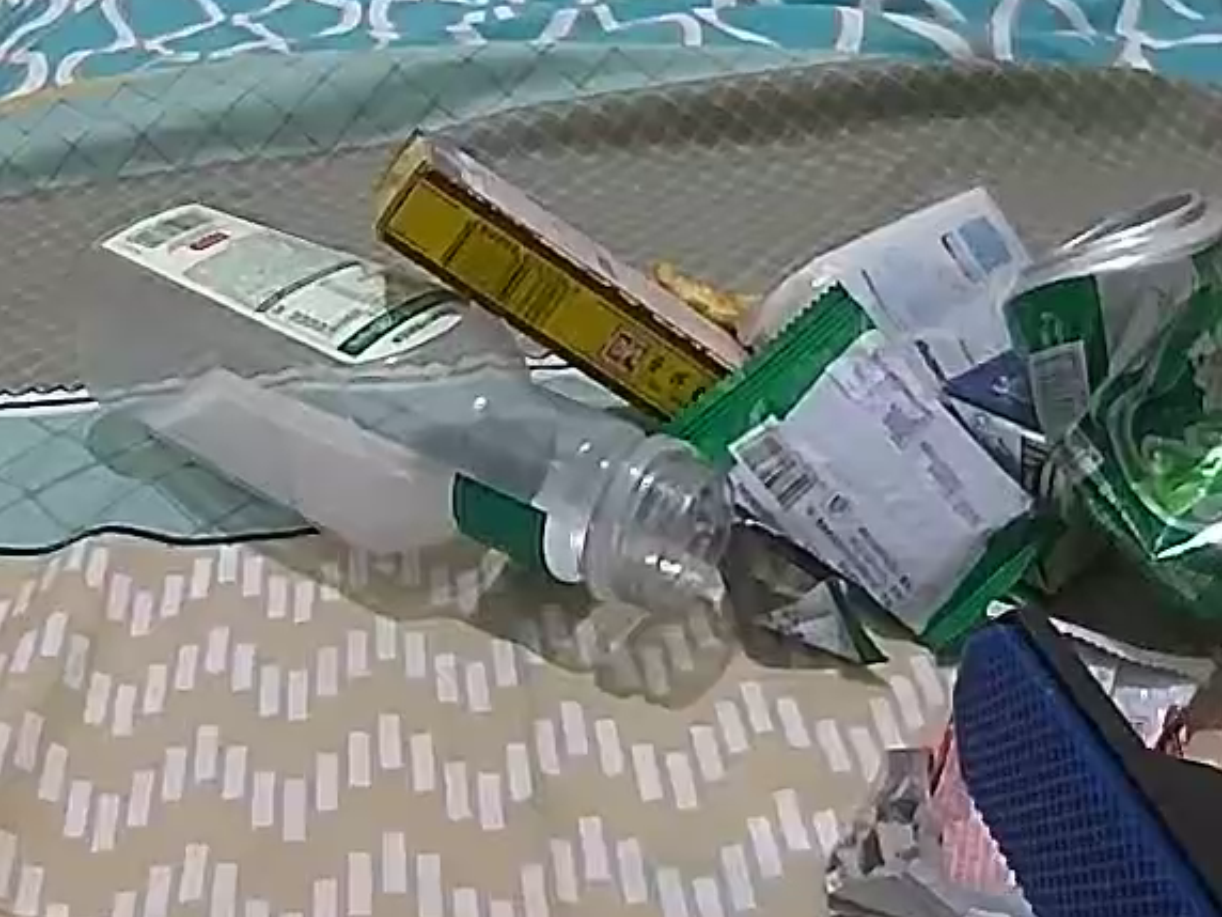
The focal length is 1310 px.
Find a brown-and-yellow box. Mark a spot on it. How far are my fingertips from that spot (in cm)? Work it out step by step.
Where the fingertips would meet: pixel (439, 624), depth ≈ 13.1 cm
Brown-and-yellow box: pixel (456, 219), depth ≈ 32.7 cm
Forward = object depth - fingertip depth = 32.7 - 13.1 = 19.6 cm
Right of the fingertips ≈ 0.4 cm
Down from the fingertips ≈ -5.0 cm
Distance = sqrt(forward^2 + right^2 + down^2) = sqrt(19.6^2 + 0.4^2 + (-5.0)^2) = 20.2 cm
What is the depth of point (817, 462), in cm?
31.3
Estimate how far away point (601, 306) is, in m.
0.335
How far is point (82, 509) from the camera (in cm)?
36.3
